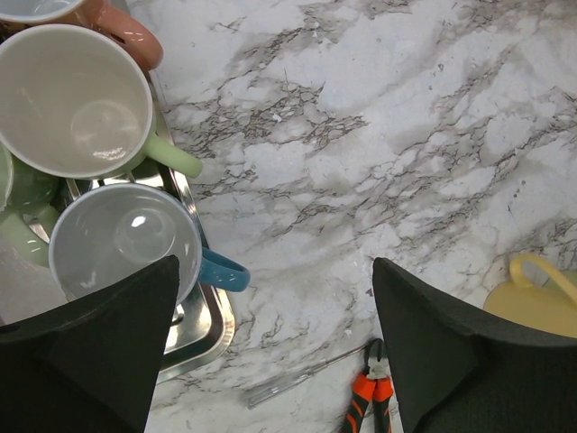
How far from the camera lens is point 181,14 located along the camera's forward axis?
0.971 feet

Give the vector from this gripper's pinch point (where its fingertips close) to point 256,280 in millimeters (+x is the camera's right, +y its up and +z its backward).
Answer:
(-26, -37, -182)

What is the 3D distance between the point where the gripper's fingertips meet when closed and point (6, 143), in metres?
0.157

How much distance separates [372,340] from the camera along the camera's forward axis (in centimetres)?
36.9

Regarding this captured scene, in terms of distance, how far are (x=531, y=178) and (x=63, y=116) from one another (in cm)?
47.2

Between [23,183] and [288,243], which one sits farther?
[288,243]

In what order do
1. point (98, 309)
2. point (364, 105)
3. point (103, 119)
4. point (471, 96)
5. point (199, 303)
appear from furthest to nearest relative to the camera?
1. point (471, 96)
2. point (364, 105)
3. point (199, 303)
4. point (103, 119)
5. point (98, 309)

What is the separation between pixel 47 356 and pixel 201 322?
261mm

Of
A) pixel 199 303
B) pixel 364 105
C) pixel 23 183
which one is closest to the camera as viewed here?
pixel 23 183

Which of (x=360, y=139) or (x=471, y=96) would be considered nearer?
(x=360, y=139)

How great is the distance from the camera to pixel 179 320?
1.033 ft

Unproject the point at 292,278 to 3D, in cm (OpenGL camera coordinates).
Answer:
(0.1, -5.5, -34.1)

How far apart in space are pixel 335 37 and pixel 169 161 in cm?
21.3

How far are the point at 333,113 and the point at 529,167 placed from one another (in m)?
0.250

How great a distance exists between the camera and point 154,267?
0.128m

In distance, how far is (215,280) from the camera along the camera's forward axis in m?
0.234

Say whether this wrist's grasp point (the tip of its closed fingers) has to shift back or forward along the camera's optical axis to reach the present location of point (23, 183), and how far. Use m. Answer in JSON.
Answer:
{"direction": "forward", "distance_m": 0.059}

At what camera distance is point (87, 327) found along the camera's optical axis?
83 millimetres

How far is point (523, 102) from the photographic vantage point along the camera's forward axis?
397 millimetres

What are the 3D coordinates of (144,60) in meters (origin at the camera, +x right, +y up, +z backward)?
(-0.095, 0.103, -0.226)

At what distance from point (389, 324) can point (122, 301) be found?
88 millimetres

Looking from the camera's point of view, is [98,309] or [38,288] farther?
[38,288]

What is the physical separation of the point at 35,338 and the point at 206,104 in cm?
27.1

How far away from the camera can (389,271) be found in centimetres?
12.6

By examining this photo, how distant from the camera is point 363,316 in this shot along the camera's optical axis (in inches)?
14.35

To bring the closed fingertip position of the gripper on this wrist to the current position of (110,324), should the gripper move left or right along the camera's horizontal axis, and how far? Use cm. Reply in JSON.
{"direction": "left", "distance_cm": 4.1}

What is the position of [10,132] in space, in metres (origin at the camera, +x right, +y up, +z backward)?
(-0.150, 0.047, -0.186)
